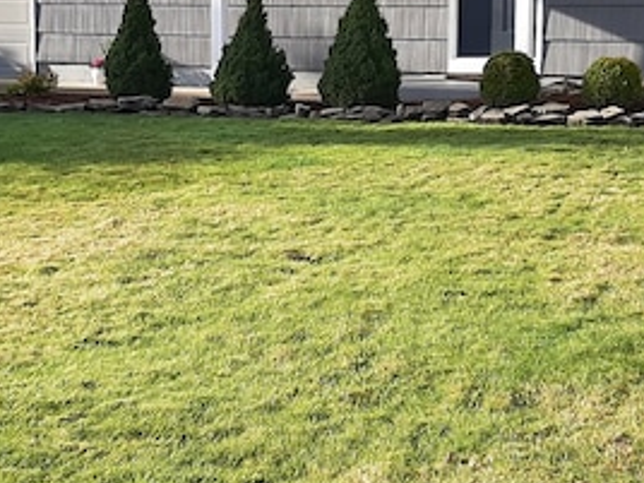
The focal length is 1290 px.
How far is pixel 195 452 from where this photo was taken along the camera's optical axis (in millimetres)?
3817

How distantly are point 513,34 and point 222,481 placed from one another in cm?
1029

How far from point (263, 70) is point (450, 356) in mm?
7395

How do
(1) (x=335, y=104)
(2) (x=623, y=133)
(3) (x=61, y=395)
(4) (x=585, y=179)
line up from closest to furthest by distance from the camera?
(3) (x=61, y=395), (4) (x=585, y=179), (2) (x=623, y=133), (1) (x=335, y=104)

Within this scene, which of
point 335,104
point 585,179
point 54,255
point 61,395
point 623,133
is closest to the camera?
point 61,395

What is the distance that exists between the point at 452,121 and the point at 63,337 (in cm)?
636

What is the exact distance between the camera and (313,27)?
1395cm

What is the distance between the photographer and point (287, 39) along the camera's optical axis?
556 inches

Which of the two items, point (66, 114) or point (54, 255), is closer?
point (54, 255)

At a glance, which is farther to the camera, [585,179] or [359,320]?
[585,179]

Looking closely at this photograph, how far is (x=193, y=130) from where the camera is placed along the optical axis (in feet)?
32.0

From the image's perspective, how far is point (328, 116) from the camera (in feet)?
36.3

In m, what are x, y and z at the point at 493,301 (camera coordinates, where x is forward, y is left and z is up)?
(5.08, -0.67, -0.23)

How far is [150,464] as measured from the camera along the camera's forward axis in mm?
3744

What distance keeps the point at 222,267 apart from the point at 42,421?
168 centimetres

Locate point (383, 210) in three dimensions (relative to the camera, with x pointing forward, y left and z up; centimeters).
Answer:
(659, -31, 16)

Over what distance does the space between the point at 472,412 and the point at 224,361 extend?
0.93 meters

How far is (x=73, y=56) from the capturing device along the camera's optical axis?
15218 millimetres

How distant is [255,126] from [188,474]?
6638 mm

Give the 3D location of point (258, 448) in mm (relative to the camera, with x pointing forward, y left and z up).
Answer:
(3844, 188, -605)

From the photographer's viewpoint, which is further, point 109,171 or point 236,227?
point 109,171

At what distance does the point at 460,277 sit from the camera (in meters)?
5.41

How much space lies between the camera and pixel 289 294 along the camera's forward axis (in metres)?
5.24
